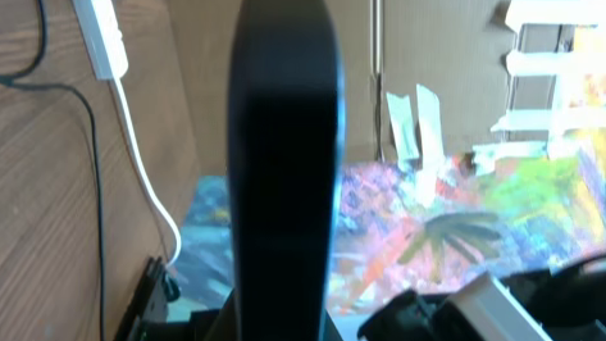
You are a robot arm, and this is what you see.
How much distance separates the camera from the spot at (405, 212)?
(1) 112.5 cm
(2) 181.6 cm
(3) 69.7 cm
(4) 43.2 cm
1
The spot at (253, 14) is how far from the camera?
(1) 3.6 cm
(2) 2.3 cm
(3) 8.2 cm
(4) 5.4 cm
4
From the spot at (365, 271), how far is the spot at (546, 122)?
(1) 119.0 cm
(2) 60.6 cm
2
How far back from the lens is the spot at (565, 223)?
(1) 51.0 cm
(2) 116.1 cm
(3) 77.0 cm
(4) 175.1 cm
2
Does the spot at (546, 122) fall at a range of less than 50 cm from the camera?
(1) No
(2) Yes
1
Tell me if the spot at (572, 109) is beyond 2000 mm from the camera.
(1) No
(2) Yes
1
